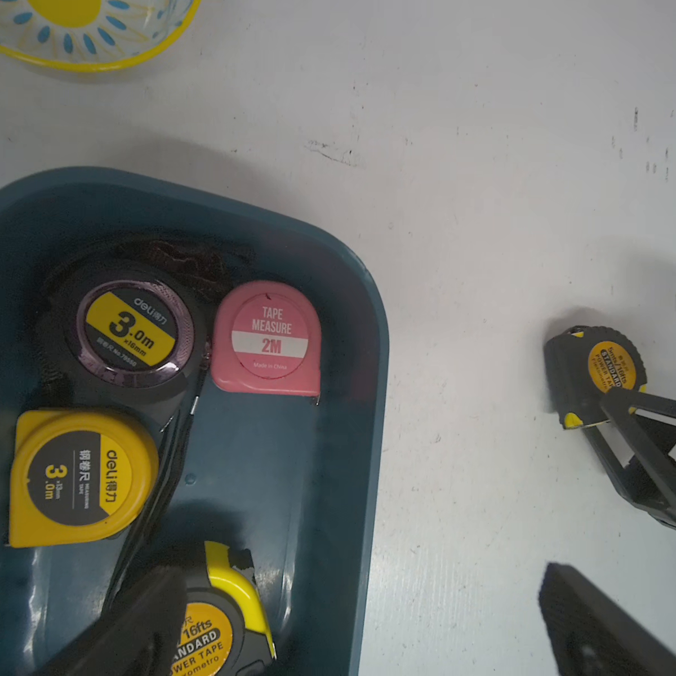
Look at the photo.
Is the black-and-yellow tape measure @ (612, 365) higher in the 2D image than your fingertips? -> Yes
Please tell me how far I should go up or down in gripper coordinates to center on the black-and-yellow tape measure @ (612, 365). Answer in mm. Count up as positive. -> -52
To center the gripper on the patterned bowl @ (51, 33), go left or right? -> left
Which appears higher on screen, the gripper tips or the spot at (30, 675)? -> The gripper tips
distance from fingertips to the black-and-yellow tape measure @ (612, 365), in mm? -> 303
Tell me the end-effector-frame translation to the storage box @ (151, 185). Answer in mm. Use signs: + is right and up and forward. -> [-73, 78, 97]
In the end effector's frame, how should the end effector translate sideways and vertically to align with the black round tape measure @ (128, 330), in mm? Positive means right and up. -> [-93, 23]
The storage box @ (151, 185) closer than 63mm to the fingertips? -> No
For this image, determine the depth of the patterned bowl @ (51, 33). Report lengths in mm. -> 177
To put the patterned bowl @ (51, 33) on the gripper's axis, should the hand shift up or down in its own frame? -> up
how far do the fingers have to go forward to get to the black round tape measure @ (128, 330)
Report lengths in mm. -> 92
